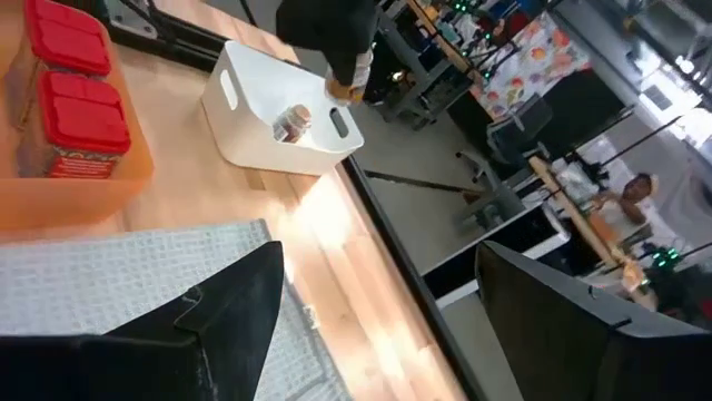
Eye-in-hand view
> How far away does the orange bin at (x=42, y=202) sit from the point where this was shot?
approx. 23.2 cm
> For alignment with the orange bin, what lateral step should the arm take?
21.2 cm to the left
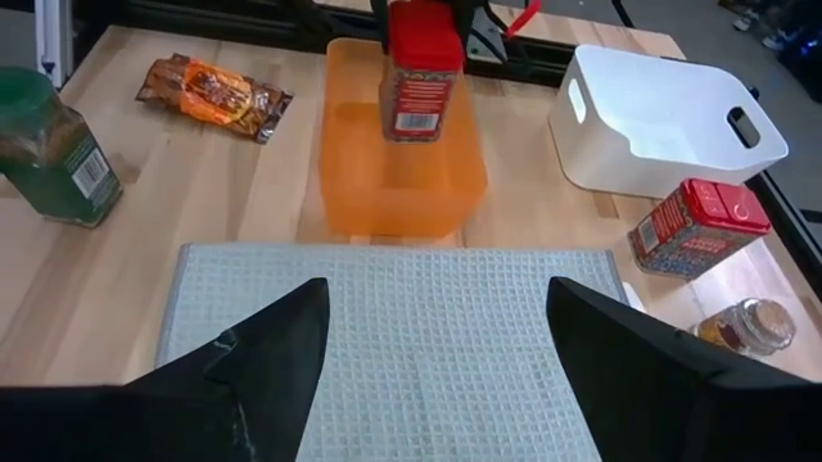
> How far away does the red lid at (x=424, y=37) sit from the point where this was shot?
approx. 27.0 cm
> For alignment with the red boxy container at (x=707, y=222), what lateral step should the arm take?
22.1 cm to the right
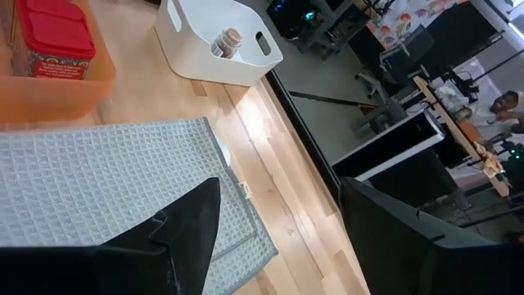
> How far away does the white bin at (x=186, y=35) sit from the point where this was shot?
approx. 36.5 cm
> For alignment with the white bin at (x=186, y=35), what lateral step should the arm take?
11.4 cm to the left
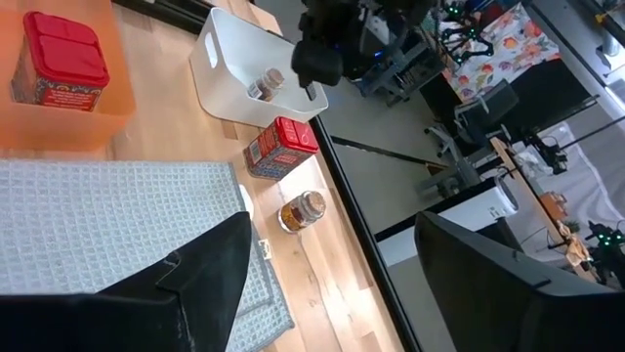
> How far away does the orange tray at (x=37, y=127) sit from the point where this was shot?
approx. 24.8 cm
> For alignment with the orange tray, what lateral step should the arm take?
22.6 cm to the left
